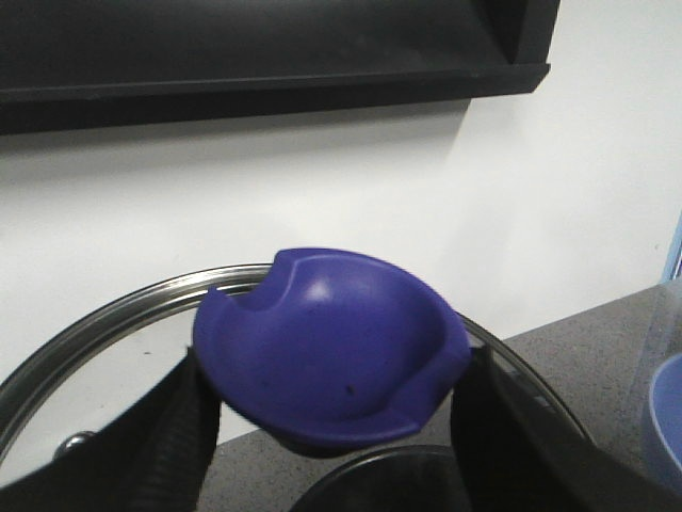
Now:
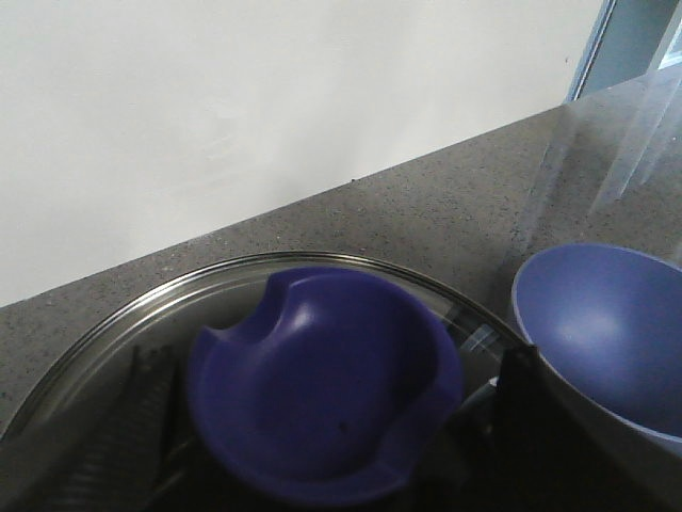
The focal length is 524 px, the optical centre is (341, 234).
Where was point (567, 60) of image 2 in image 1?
[657, 247]
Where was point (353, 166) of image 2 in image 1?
hidden
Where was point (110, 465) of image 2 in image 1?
on the gripper
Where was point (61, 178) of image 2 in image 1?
hidden
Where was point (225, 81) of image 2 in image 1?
hidden
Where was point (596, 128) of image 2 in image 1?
out of view
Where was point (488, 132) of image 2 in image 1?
[586, 311]
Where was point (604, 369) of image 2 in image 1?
out of view
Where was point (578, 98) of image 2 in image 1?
[674, 278]
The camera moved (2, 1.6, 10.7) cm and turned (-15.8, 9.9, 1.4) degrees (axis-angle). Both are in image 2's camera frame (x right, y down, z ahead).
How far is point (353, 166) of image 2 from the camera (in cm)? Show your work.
In image 1: hidden, so can't triangulate
Depth ≈ 51.2 cm
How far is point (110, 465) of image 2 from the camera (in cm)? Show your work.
In image 1: it moves with the camera, so can't triangulate
Depth ≈ 8.1 cm
